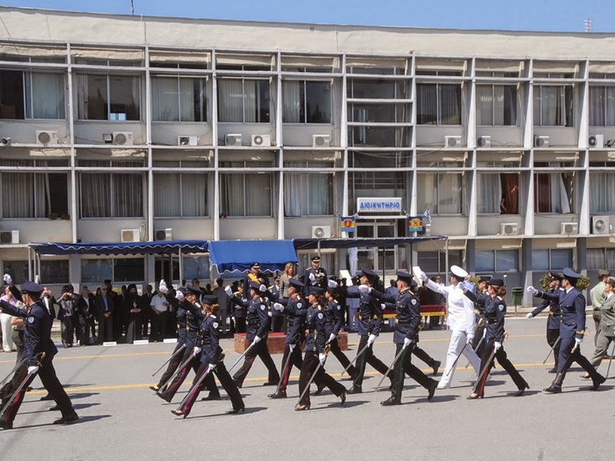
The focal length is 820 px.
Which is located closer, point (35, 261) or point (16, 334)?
point (16, 334)

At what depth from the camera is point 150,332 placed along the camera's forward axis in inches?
955

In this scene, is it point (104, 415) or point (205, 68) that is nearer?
point (104, 415)

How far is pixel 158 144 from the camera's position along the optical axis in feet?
102

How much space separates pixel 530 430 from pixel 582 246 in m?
25.7

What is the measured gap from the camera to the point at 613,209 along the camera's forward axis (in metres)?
35.8

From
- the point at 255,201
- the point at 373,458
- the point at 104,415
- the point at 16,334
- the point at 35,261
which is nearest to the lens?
the point at 373,458

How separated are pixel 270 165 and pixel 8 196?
32.3 feet

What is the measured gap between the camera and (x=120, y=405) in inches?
542

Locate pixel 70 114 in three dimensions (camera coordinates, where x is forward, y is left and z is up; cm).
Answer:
(2985, 858, 418)

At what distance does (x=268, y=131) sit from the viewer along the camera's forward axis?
3218 cm

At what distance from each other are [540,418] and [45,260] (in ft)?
75.4

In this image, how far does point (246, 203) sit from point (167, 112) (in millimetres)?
4620

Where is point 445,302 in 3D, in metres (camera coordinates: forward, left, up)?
(26.57, -4.48, -2.32)

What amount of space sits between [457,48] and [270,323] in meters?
22.0

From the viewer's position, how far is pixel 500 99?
113ft

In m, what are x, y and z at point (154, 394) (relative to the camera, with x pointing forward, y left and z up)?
(14.70, 2.73, -2.92)

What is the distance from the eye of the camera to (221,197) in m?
32.0

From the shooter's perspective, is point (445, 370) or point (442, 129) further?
point (442, 129)

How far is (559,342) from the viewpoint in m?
15.5

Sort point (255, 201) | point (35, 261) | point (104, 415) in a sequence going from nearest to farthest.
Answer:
point (104, 415) → point (35, 261) → point (255, 201)

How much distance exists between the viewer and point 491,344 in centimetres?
1370

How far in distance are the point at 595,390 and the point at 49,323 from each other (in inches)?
363
